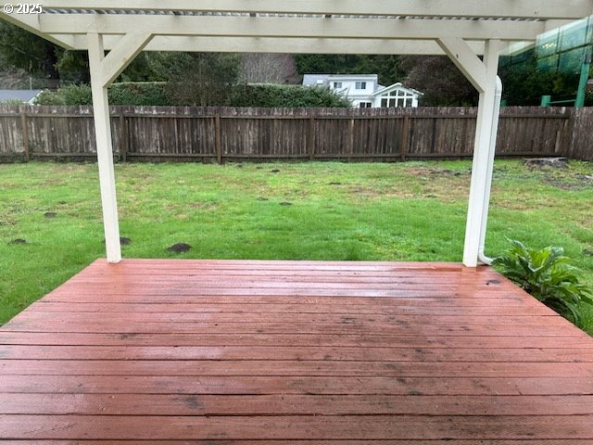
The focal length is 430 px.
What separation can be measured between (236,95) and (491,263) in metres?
9.84

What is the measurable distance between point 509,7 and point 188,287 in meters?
2.69

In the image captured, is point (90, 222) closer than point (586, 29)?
No

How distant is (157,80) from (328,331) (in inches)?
595

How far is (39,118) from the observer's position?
29.5ft

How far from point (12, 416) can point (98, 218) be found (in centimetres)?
426

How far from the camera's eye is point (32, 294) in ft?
10.9

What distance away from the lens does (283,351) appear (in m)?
2.05

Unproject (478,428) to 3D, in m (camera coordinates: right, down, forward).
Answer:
(0.66, 0.74, 1.53)

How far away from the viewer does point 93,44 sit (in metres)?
2.85

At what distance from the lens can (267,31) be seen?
2836 millimetres

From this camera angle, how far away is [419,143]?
993 centimetres

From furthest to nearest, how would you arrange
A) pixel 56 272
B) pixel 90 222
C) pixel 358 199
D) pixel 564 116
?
pixel 564 116, pixel 358 199, pixel 90 222, pixel 56 272

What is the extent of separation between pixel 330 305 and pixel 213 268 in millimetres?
1118

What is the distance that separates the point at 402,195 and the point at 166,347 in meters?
5.40

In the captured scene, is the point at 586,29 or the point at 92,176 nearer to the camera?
the point at 586,29

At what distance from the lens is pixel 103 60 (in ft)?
9.41

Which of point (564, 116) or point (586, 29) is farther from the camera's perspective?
point (564, 116)

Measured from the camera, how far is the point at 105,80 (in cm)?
290

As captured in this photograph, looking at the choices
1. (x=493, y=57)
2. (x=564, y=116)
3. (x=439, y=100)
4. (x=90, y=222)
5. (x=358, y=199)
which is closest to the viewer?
(x=493, y=57)

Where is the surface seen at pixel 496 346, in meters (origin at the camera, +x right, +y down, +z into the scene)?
(1.01, 0.62, 2.14)

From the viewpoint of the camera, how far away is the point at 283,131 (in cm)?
969

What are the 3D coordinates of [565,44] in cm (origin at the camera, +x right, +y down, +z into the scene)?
(207, -136, 327)
